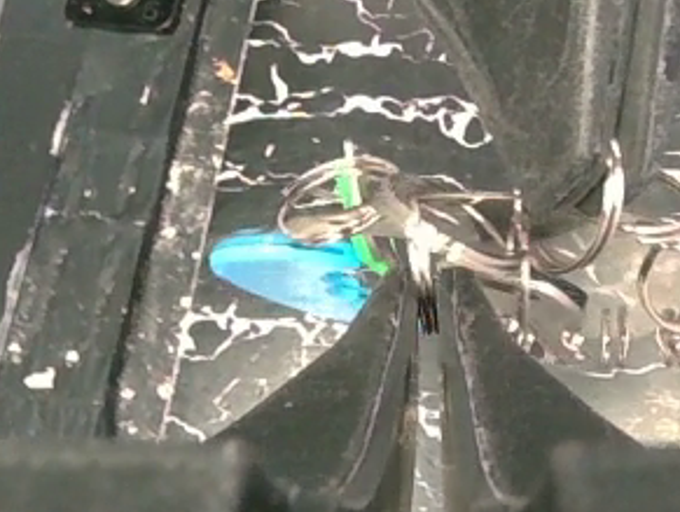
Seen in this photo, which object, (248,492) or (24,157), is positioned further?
(24,157)

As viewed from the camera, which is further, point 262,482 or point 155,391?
point 155,391

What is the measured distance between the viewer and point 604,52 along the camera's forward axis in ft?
0.370

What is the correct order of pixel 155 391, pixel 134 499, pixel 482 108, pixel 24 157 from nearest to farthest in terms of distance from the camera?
1. pixel 134 499
2. pixel 482 108
3. pixel 155 391
4. pixel 24 157

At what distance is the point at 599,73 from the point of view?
0.113m

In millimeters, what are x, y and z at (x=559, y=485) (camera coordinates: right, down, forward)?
(8, 9, 35)

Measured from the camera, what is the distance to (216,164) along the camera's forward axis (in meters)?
0.519

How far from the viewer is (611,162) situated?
0.381 ft

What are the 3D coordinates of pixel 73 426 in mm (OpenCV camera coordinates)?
(-138, 88, 505)

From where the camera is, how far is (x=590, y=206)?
0.394ft

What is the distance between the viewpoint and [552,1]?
0.389ft

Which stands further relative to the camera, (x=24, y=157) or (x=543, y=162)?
(x=24, y=157)

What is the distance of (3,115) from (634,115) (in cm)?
49.9

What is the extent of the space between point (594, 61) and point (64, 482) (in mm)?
94

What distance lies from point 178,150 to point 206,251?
0.216 ft

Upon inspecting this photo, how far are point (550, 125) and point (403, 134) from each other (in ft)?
1.251

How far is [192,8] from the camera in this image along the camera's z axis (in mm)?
545

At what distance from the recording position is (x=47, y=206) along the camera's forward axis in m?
0.534

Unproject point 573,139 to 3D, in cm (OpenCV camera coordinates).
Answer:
(3.0, -1.5, 11.4)

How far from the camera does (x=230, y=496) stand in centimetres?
3.4

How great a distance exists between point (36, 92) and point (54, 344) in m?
0.149

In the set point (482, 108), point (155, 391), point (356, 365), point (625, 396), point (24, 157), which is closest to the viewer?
point (356, 365)
